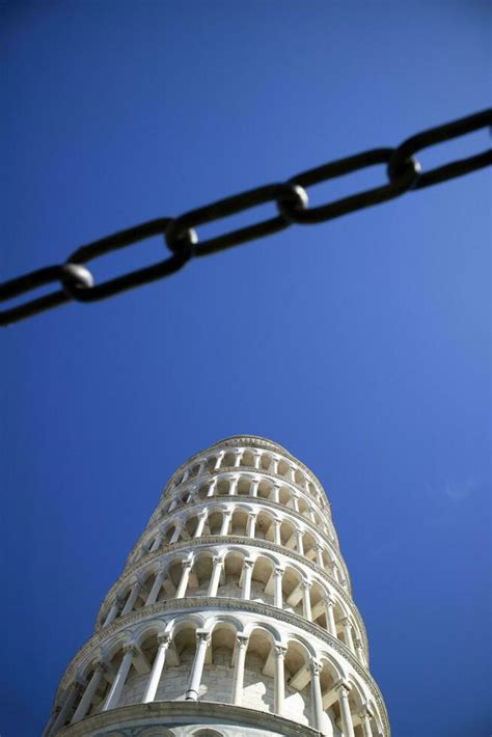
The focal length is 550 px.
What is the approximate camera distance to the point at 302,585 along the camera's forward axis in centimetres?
1909

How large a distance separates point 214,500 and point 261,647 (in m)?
8.80

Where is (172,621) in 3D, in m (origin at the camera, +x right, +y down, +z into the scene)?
(-2.06, 7.12, 15.48)

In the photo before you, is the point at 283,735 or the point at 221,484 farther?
the point at 221,484

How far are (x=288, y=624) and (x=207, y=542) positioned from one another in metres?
5.03

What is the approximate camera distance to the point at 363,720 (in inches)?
591

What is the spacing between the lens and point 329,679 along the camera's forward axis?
15.4 meters

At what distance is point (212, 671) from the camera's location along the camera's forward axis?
1495 centimetres

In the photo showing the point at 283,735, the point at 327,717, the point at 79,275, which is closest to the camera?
the point at 79,275

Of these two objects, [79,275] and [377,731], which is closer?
[79,275]

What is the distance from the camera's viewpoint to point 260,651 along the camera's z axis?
15.7 metres

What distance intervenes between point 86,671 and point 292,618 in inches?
245

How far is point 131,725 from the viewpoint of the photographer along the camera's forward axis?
11.6 meters

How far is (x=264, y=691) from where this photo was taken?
47.9 ft

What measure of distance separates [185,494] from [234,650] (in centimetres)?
1225

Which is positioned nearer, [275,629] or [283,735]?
[283,735]

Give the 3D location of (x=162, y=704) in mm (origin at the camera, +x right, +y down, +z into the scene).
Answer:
(-1769, 7109, 11625)

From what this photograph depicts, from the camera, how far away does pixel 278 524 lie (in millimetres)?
22766

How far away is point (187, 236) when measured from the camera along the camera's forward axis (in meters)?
2.09

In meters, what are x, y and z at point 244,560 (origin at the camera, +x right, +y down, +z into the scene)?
(-0.05, 6.63, 19.02)

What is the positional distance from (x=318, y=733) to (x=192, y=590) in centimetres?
836

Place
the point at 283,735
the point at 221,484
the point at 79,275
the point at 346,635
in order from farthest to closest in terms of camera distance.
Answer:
the point at 221,484, the point at 346,635, the point at 283,735, the point at 79,275

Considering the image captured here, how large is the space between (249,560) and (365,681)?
513cm
